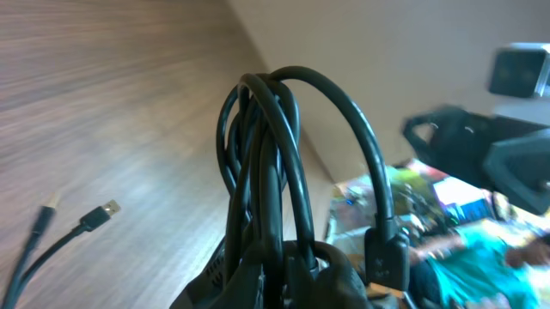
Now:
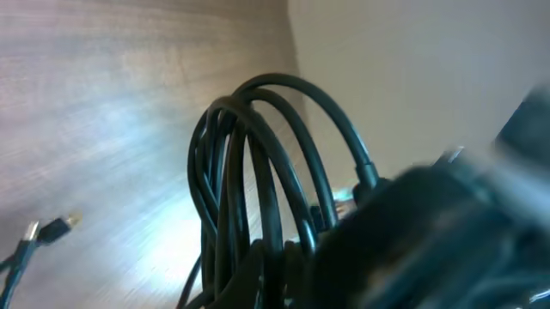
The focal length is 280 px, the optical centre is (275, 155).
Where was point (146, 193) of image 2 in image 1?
[159, 249]
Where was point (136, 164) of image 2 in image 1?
[140, 226]
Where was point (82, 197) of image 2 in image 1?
[98, 275]
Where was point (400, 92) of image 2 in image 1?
[377, 65]
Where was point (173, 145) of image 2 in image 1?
[171, 196]
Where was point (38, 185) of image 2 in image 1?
[54, 278]
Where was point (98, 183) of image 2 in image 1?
[110, 256]
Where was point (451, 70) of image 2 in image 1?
[417, 28]
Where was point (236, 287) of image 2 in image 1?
on the gripper
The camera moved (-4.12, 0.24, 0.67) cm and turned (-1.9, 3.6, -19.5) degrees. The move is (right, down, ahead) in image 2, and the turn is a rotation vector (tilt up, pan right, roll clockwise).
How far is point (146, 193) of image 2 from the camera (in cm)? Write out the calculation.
Same point in image 1: (159, 249)
Lens distortion: small
Corrected for the turn = (159, 249) rotated by (1.9, -3.6, 19.5) degrees = (115, 194)
Disparity in x = 115 - 146 = -31 px
Pixels from centre = 115 - 275 = -160 px
Depth = (focal length × move right - pixels from centre × move ahead) / disparity = (280 × (-4.12) - (-160) × 0.67) / (-31) = (-1153.6 - (-107.2)) / (-31) = -1046.4 / (-31) = 33.8 cm
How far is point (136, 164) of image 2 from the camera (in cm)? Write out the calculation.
Same point in image 1: (140, 226)
Lens distortion: small
Corrected for the turn = (140, 226) rotated by (1.9, -3.6, 19.5) degrees = (104, 165)
Disparity in x = 104 - 136 = -32 px
Pixels from centre = 104 - 275 = -171 px
Depth = (focal length × move right - pixels from centre × move ahead) / disparity = (280 × (-4.12) - (-171) × 0.67) / (-32) = (-1153.6 - (-114.57)) / (-32) = -1039.03 / (-32) = 32.5 cm
